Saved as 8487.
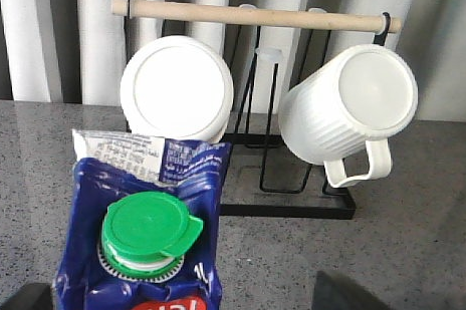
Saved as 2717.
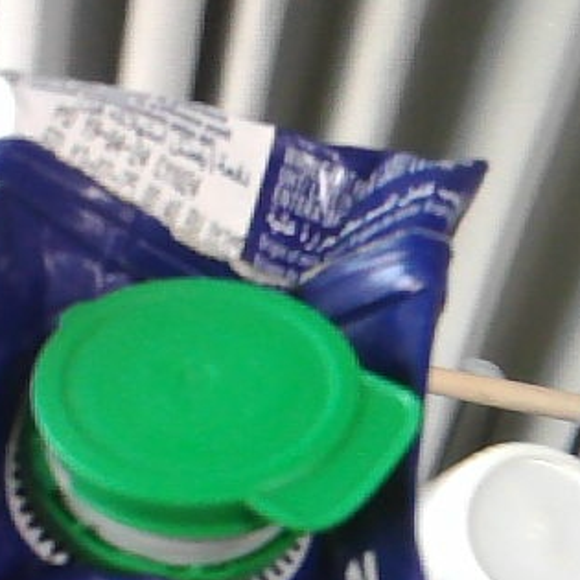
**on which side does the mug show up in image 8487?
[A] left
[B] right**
[B] right

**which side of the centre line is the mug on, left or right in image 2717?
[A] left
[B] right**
[B] right

